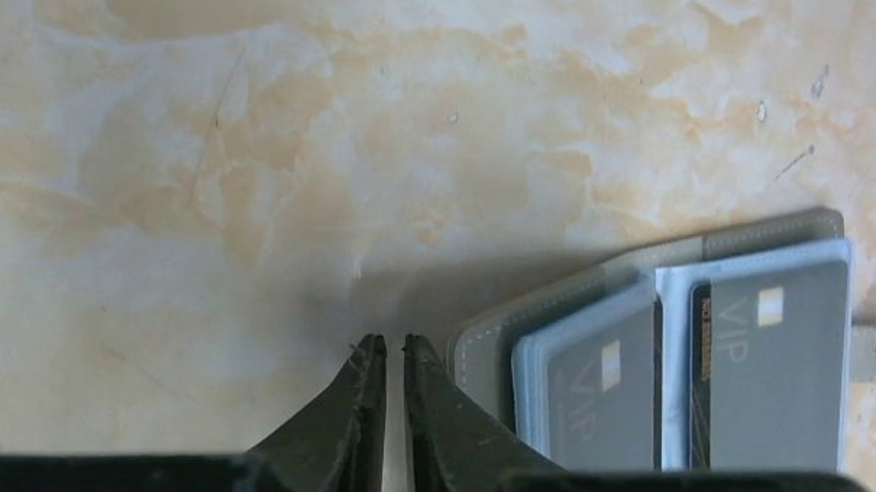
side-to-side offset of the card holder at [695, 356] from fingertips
Should be 8.6 cm right.
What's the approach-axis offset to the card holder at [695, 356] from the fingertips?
Looks like 1.4 cm.
